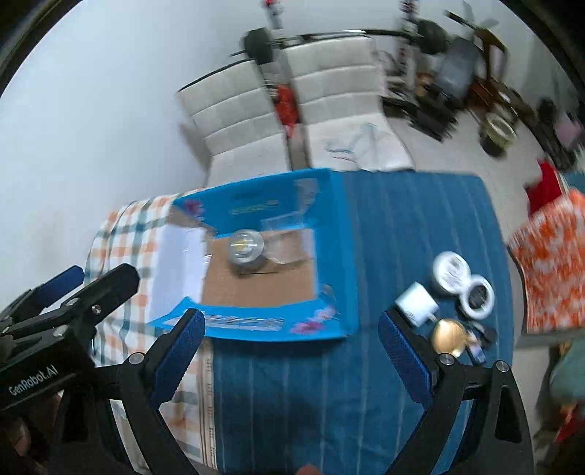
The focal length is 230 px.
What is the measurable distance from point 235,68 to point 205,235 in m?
0.790

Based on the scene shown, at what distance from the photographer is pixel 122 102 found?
60.7cm

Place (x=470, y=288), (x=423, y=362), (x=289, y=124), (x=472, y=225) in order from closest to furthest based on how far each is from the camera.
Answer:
(x=423, y=362) → (x=470, y=288) → (x=472, y=225) → (x=289, y=124)

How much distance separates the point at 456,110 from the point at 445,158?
396 mm

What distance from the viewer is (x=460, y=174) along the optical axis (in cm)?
39.5

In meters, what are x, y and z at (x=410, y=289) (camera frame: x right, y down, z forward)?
(0.211, 0.072, 0.353)

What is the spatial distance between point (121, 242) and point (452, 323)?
88.3cm

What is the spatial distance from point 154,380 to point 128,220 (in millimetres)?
750

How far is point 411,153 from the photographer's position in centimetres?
127.9

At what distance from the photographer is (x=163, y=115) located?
875 millimetres

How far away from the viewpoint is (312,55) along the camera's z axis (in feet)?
2.243

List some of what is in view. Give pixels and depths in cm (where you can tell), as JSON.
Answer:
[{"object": "white ring-shaped lid", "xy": [476, 297]}, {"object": "white cube", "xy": [417, 304], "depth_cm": 31.7}, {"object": "white round jar", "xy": [450, 273], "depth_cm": 30.9}, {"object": "blue carton", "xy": [331, 256], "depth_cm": 34.0}, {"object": "blue striped cloth", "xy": [402, 234], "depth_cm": 39.1}, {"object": "gold round lid", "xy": [449, 336], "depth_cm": 28.3}]

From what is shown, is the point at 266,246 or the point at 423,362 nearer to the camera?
the point at 423,362

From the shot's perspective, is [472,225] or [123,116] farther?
[123,116]

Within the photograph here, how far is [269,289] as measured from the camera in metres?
0.421

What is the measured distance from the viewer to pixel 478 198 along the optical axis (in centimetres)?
36.5

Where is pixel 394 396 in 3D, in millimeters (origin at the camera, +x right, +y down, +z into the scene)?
(177, 250, 290)

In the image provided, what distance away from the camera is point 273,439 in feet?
1.013
